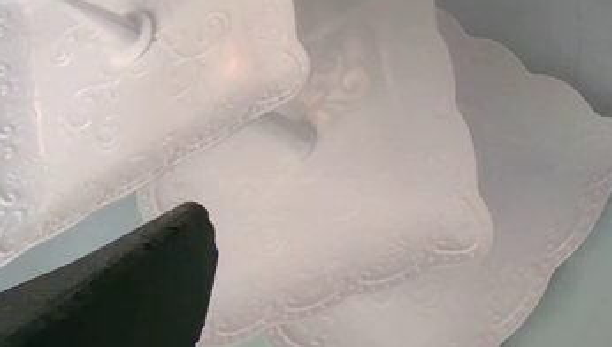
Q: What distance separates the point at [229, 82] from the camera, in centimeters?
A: Close to 27 centimeters.
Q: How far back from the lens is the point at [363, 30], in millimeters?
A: Approximately 390 millimeters.
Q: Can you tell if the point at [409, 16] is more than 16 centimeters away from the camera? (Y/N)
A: Y
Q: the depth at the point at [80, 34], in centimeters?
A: Roughly 33 centimeters from the viewpoint.
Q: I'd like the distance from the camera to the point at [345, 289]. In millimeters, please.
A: Somewhere near 364 millimeters.
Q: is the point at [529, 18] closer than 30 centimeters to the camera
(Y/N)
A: N
